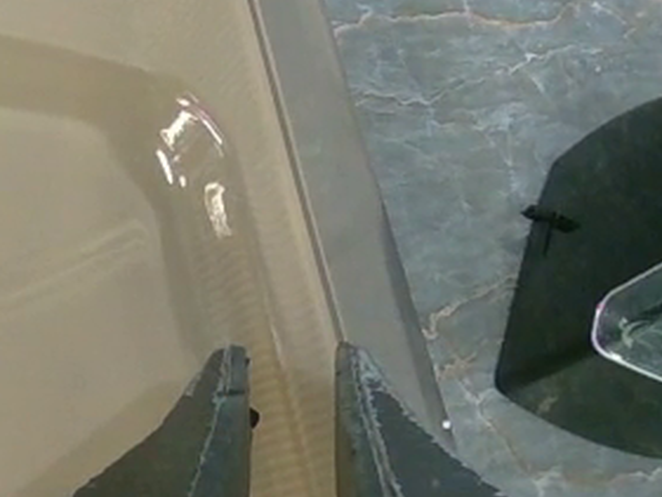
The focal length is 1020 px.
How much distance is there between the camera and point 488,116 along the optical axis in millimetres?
386

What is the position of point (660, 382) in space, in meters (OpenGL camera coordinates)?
(0.099, -0.040, -0.308)

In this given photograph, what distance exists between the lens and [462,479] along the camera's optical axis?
0.095m

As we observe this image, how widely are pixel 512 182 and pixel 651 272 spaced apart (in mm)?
101

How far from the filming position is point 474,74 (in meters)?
0.390

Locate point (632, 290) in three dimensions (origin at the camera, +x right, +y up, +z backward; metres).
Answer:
(0.087, -0.012, -0.295)

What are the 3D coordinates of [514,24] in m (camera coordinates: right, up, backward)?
(0.071, 0.087, -0.398)

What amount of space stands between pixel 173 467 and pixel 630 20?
35.7cm

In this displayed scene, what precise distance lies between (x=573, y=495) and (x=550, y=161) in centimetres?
12.3

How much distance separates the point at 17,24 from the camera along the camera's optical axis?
0.756 ft

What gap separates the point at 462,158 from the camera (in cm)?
38.0

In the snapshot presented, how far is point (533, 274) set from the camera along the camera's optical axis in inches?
14.24

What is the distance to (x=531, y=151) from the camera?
386mm

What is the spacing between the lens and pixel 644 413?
33.1 cm

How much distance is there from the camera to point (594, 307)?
312 millimetres
